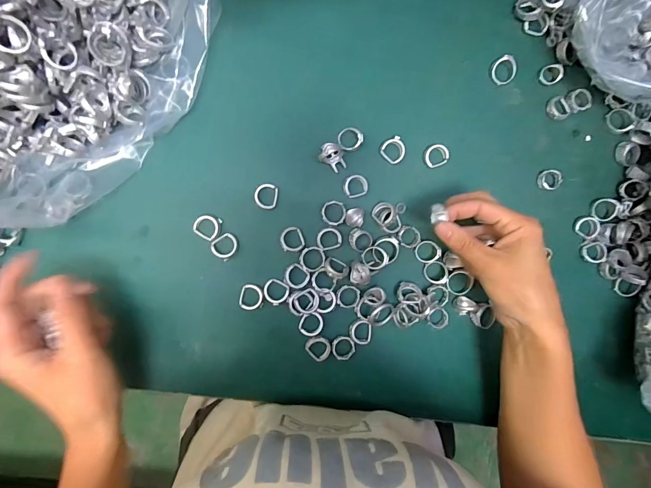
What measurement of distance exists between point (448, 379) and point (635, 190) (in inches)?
11.40

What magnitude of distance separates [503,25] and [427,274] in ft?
0.889

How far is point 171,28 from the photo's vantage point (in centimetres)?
29.9

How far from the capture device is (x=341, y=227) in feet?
1.156

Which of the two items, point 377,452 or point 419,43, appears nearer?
point 377,452

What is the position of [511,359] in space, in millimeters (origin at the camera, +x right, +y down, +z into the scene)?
(159, 99, 304)

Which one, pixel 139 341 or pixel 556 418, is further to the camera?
pixel 139 341

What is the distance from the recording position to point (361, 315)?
1.153ft

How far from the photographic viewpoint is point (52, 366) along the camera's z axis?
0.243m

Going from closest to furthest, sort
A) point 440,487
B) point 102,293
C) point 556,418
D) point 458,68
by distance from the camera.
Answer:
point 440,487 < point 556,418 < point 102,293 < point 458,68

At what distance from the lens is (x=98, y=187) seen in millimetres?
323

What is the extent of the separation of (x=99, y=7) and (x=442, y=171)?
0.319 m

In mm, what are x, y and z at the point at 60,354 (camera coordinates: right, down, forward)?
(-182, 76, 246)

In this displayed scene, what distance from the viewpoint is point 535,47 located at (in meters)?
0.373

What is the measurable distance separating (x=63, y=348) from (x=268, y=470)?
16.4 centimetres

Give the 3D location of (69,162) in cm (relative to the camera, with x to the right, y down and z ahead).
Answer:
(-22.2, -7.1, 31.1)

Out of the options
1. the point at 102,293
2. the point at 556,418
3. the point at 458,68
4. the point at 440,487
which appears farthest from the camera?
the point at 458,68

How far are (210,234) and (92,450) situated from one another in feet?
0.609

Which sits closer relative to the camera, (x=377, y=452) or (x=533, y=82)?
(x=377, y=452)

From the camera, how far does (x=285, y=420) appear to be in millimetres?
275

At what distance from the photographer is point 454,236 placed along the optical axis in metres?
0.284

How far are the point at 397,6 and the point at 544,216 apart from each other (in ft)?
0.867

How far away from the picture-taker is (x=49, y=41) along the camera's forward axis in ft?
0.849
